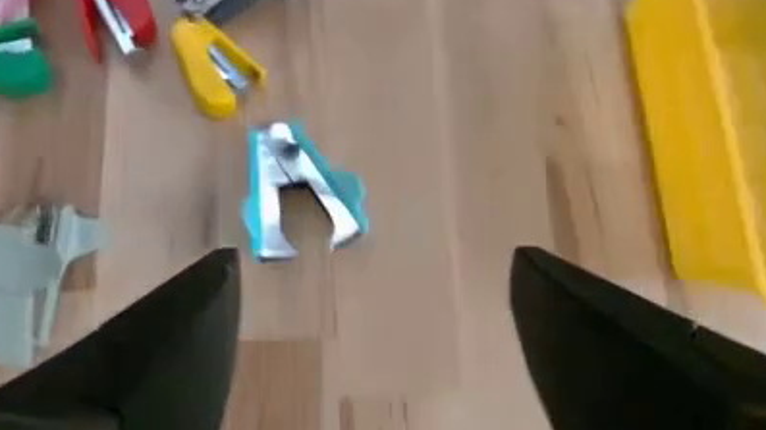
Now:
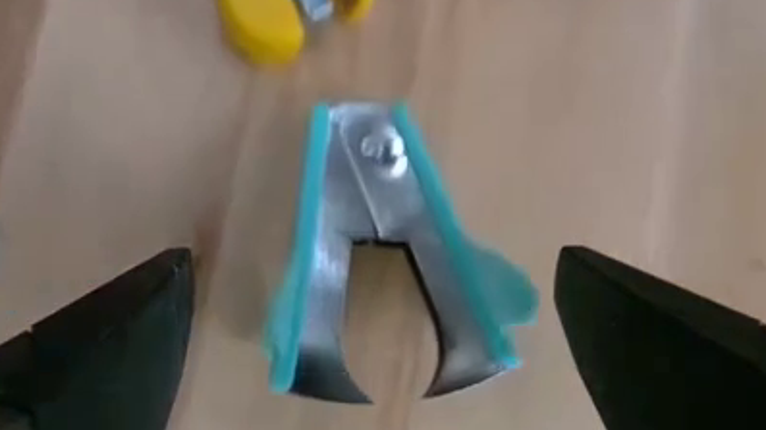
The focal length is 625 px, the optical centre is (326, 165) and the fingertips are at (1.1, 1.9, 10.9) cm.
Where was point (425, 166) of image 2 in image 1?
[308, 145]
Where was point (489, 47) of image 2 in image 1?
[334, 83]
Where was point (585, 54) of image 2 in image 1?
[387, 74]
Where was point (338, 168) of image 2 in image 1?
[265, 156]
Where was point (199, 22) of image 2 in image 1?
[183, 104]
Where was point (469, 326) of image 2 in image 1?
[344, 213]
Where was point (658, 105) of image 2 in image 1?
[432, 90]
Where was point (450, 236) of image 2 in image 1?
[327, 173]
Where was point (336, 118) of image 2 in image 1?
[261, 134]
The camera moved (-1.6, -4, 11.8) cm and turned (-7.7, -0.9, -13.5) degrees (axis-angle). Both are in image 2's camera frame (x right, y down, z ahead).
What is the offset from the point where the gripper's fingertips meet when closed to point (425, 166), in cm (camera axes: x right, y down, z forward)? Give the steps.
Match in image 1: (308, 145)
Lens distortion: small
Without the rotation = (308, 145) rotated by (7.7, 0.9, 13.5) degrees = (333, 58)
Shift in y = 58 − 166 = -108 px
Pixels from centre = 58 − 165 = -107 px
Depth = (focal length × move down − pixels from centre × move ahead) / shift = (625 × (-4) − (-107) × 11.8) / (-108) = (-2500 − (-1262.6)) / (-108) = -1237.4 / (-108) = 11.5 cm
Right of the camera = (x − centre x) × depth / focal length = (425 − 326) × 11.5 / 625 = 1.8 cm
Down from the camera = (y − centre y) × depth / focal length = (166 − 165) × 11.5 / 625 = 0.0 cm
From the fingertips = (right, down, depth) − fingertips = (1.8, 0.0, 11.5) − (1.1, 1.9, 10.9) = (0.7, -1.9, 0.6) cm
Between the fingers? maybe
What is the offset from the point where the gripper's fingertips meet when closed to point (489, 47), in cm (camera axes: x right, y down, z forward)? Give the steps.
Match in image 1: (334, 83)
Lens distortion: small
Without the rotation = (334, 83) rotated by (7.7, 0.9, 13.5) degrees = (374, 2)
Shift in x = 374 − 489 = -115 px
Pixels from centre = 374 − 326 = 48 px
Depth = (focal length × move right − pixels from centre × move ahead) / shift = (625 × (-1.6) − 48 × 11.8) / (-115) = (-1000 − 566.4) / (-115) = -1566.4 / (-115) = 13.6 cm
Right of the camera = (x − centre x) × depth / focal length = (489 − 326) × 13.6 / 625 = 3.5 cm
Down from the camera = (y − centre y) × depth / focal length = (47 − 165) × 13.6 / 625 = -2.6 cm
From the fingertips = (right, down, depth) − fingertips = (3.5, -2.6, 13.6) − (1.1, 1.9, 10.9) = (2.4, -4.5, 2.7) cm
Between the fingers? no
